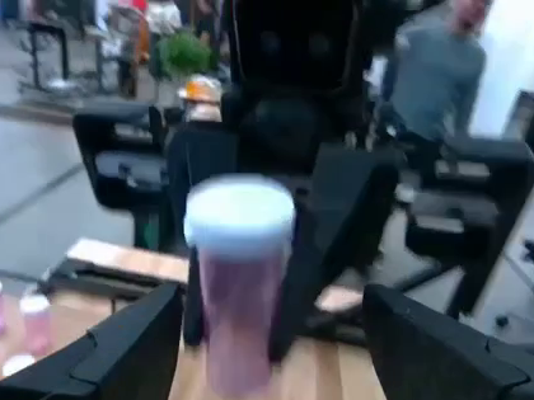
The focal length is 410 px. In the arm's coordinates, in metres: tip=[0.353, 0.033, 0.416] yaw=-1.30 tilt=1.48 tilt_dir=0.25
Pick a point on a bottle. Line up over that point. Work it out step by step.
Bottle: at (240, 292)
Going straight down, the gripper lands at: (280, 303)
Offset right in the picture: about -0.011 m
Offset up in the picture: about -0.001 m
Picture right, in the arm's axes = (cos(yaw), sin(yaw)) = (cos(-1.30), sin(-1.30)) = (0.267, -0.964)
Picture up, in the arm's axes = (-sin(yaw), cos(yaw)) = (0.964, 0.267)
Move = offset right * picture right + offset up * picture up = -0.011 * (0.267, -0.964) + (-0.001) * (0.964, 0.267) = (-0.004, 0.010) m
Target = tip + move = (0.353, 0.033) + (-0.004, 0.010) = (0.349, 0.043) m
Length of the move = sqrt((-0.004)^2 + 0.010^2) = 0.011 m
Lined up to begin with (within 0.02 m)? 0.011 < 0.02, so yes
